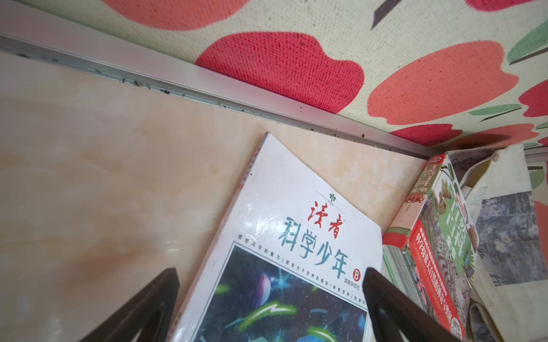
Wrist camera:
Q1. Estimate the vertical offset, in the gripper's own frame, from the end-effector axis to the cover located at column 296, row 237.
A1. down: 38 millimetres

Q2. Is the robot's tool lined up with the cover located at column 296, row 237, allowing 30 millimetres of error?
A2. no

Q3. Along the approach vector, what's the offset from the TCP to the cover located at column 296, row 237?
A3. approx. 61 millimetres

